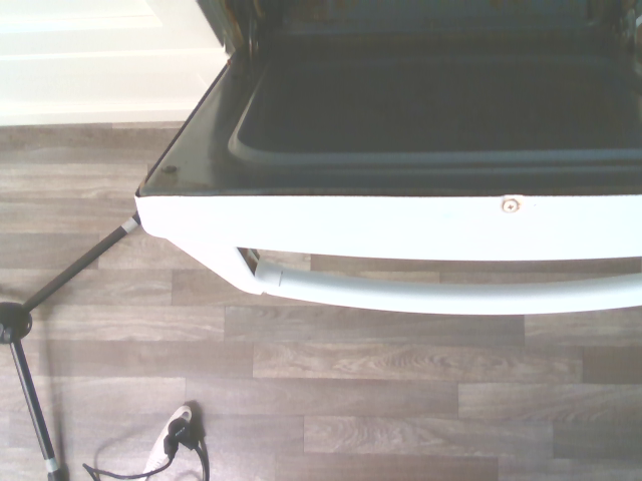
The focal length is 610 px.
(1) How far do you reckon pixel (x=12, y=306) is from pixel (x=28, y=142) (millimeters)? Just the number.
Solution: 331
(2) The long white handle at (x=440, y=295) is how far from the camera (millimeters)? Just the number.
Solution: 451
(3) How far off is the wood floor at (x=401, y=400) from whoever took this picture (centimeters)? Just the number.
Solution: 111.2
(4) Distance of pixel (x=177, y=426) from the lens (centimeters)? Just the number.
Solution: 110.5
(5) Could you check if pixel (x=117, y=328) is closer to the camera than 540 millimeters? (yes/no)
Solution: no
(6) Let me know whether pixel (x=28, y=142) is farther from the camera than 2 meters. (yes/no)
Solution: no
